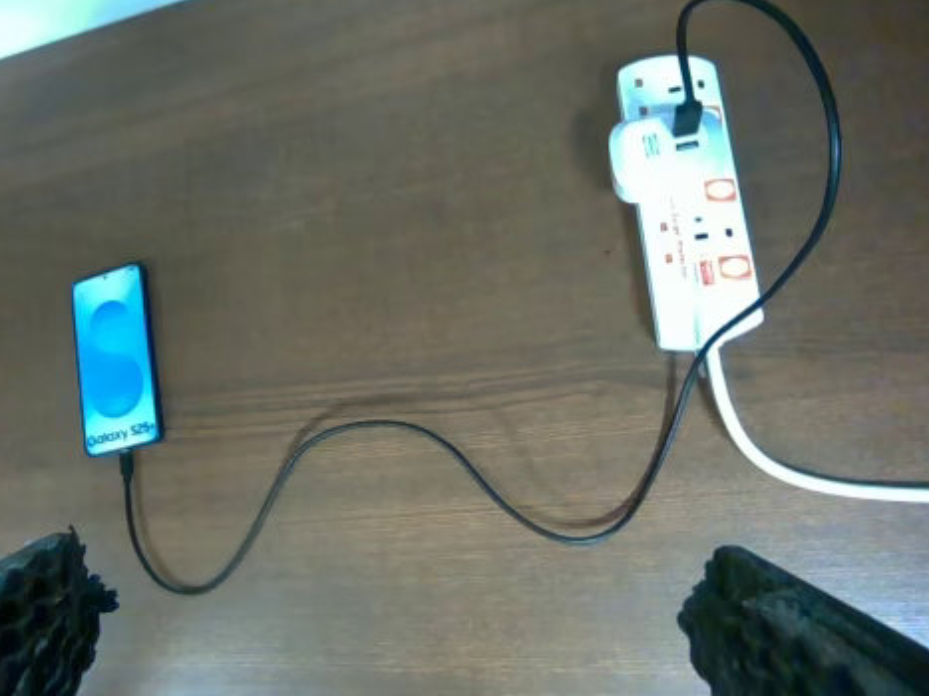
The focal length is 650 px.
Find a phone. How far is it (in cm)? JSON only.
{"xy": [112, 305], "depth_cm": 56.5}
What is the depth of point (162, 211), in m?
0.581
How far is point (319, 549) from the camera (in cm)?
48.7
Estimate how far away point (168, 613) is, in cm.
50.9
